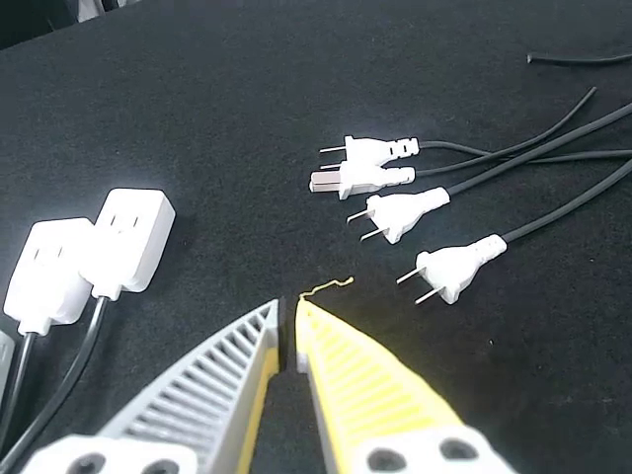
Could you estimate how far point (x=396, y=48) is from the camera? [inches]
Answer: 12.8
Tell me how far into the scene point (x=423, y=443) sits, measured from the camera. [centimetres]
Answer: 7.6
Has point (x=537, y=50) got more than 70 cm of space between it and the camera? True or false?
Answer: false
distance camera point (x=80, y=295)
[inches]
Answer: 8.6
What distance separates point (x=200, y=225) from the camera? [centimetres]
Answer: 24.9
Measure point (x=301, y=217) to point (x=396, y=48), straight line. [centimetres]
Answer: 16.4
